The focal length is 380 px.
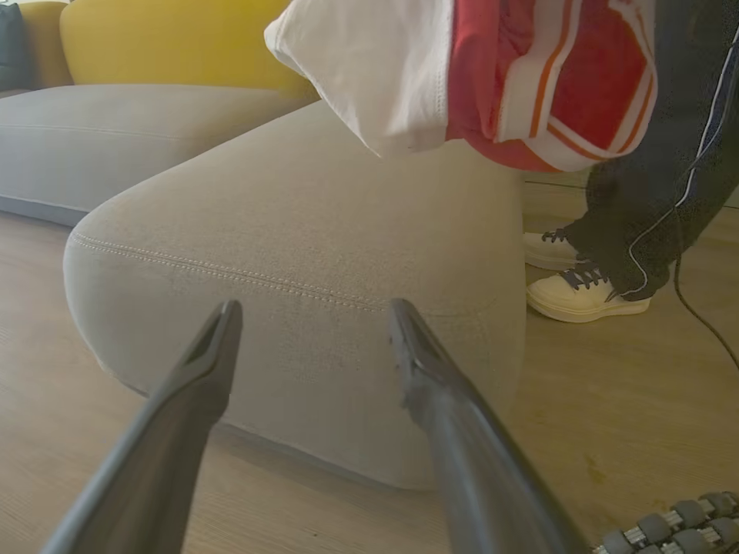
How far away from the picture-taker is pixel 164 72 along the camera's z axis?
1246mm

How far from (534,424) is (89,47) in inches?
72.20

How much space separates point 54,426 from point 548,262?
110.9 centimetres

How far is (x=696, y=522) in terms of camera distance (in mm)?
343

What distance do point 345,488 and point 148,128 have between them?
83.7cm

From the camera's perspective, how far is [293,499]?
516 mm

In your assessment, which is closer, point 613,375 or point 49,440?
point 49,440

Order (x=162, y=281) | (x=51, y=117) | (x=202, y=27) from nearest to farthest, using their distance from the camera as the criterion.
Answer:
(x=162, y=281)
(x=51, y=117)
(x=202, y=27)

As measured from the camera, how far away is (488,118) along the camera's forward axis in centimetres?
18.9

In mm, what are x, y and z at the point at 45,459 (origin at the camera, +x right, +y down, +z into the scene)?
(-494, 283, 518)

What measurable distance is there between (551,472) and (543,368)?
21.6cm

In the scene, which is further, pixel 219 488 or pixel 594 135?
pixel 219 488

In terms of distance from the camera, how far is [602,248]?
2.784 ft

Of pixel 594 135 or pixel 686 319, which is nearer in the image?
pixel 594 135

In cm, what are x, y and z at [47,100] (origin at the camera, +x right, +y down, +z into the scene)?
(-99.2, -54.8, 102.2)

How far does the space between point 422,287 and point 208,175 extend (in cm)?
33.9

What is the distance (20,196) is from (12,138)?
0.597 feet

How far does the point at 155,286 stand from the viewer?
0.395 meters

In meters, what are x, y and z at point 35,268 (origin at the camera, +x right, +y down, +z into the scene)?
(-0.894, -0.020, 0.903)

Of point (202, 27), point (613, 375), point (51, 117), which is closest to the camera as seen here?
point (613, 375)

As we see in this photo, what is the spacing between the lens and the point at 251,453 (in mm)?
562

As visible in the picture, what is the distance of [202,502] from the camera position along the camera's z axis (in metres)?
0.500

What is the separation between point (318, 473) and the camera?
21.66 inches
